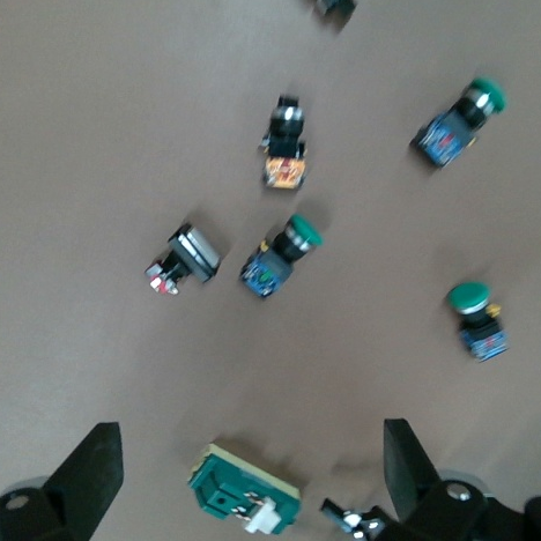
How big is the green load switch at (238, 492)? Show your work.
Real span: about 12.3 cm
Endpoints: (193, 468), (292, 522)
Apparent span = sqrt((292 - 193)^2 + (522 - 468)^2) = 113 px
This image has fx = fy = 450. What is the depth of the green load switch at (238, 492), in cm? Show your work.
Depth = focal length * real span / apparent span = 450 * 12.3 / 113 = 49.0 cm
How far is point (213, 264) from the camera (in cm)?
40.1
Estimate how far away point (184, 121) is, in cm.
39.0
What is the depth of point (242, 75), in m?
0.385
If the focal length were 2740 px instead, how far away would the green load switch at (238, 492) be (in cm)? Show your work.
Depth = focal length * real span / apparent span = 2740 * 12.3 / 113 = 298.2 cm
